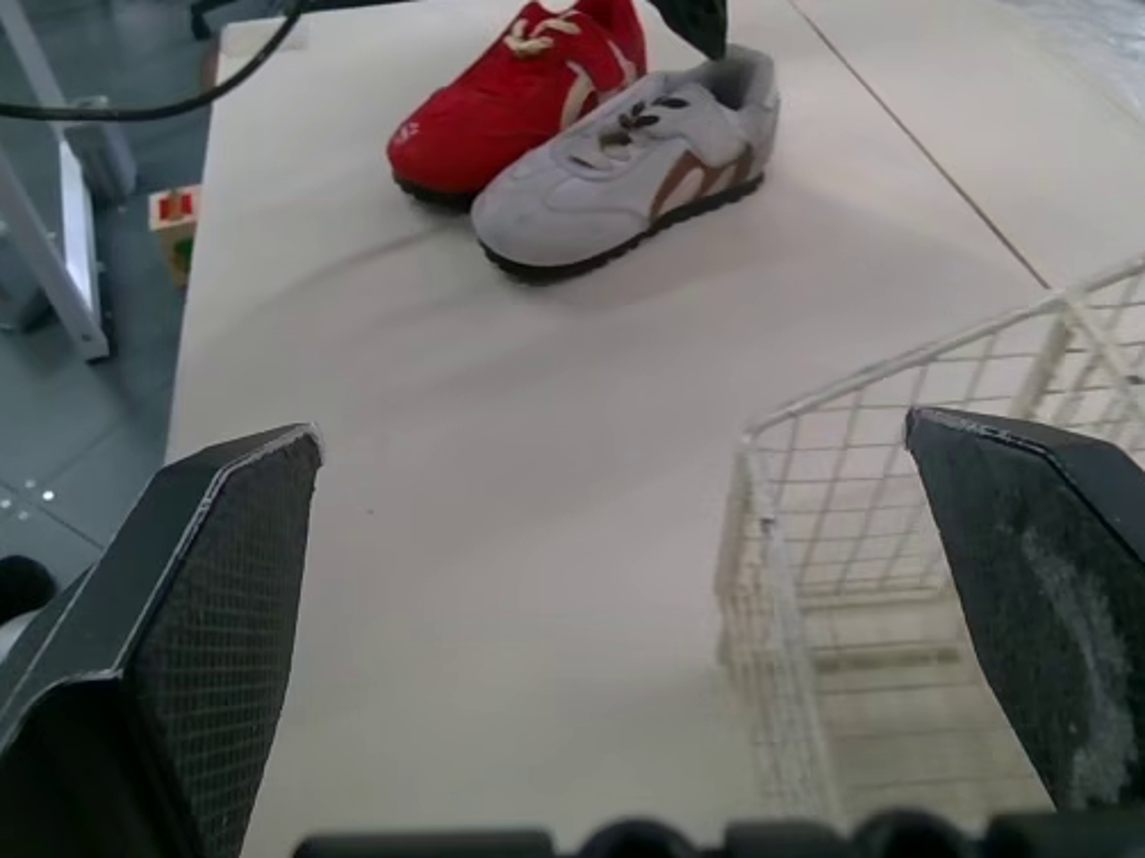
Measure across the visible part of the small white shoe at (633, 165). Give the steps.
Actual span ≈ 15.6 cm
Edges: (480, 240), (777, 96)
Apparent span = √((777 − 480)² + (240 − 96)²) = 330 px
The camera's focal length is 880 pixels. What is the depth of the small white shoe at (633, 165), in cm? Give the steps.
Depth = focal length × actual span ÷ apparent span = 880 × 15.6 ÷ 330 = 41.6 cm
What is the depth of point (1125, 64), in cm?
51.6
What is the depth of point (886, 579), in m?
0.293
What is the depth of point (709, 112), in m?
0.399
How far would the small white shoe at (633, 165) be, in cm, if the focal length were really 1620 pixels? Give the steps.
Depth = focal length × actual span ÷ apparent span = 1620 × 15.6 ÷ 330 = 76.6 cm
